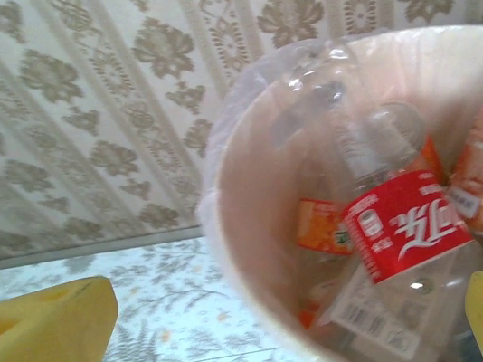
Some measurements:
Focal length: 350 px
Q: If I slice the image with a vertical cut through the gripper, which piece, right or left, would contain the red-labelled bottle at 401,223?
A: right
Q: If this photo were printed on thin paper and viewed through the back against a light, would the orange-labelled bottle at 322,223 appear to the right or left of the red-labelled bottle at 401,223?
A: right
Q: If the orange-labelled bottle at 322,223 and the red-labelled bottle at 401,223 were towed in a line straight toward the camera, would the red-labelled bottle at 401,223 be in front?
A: yes
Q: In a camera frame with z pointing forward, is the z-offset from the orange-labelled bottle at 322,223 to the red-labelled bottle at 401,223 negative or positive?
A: negative
